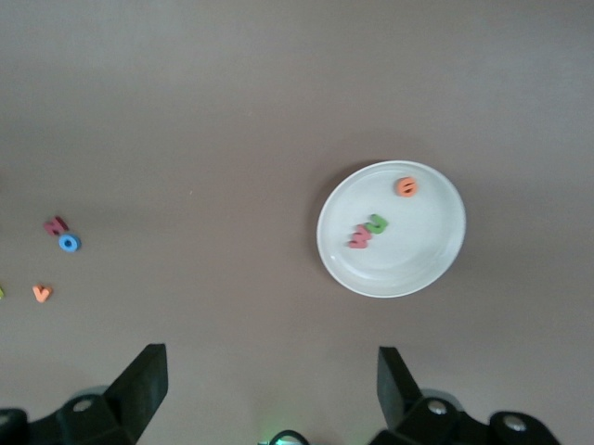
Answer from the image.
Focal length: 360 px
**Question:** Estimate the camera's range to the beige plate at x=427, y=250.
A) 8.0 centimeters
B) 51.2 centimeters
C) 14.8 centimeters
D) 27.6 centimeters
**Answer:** B) 51.2 centimeters

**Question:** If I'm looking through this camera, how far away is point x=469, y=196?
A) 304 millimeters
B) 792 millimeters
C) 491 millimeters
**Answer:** C) 491 millimeters

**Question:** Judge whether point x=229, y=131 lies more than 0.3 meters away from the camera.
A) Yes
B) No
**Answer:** A) Yes

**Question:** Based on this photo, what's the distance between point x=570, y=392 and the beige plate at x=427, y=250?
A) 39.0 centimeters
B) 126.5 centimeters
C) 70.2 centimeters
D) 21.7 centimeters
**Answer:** A) 39.0 centimeters

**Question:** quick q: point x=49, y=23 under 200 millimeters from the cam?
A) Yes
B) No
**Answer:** B) No

